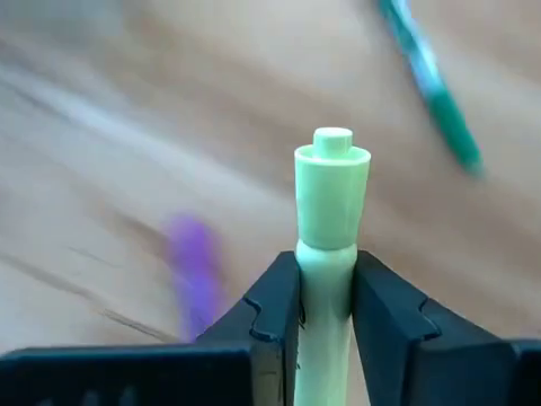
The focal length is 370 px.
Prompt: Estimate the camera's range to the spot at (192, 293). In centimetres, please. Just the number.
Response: 18.2

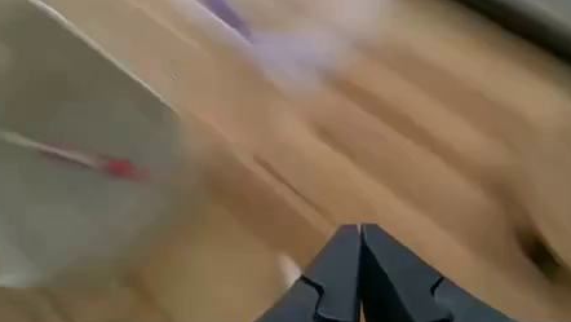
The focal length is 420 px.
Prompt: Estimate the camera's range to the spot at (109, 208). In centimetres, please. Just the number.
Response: 33.3

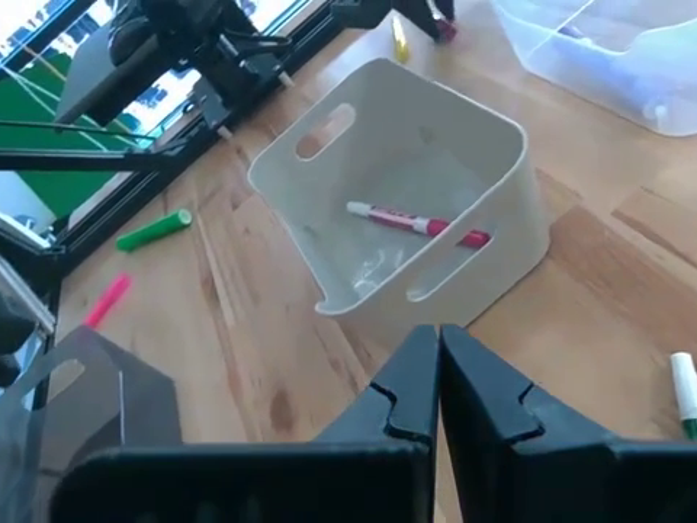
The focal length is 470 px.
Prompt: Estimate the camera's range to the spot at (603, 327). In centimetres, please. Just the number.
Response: 23.0

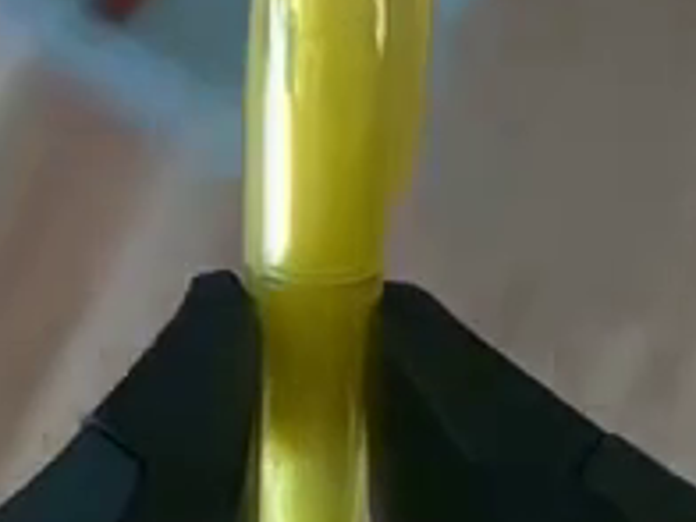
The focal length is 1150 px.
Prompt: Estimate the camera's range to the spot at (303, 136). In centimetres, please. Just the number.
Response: 9.0

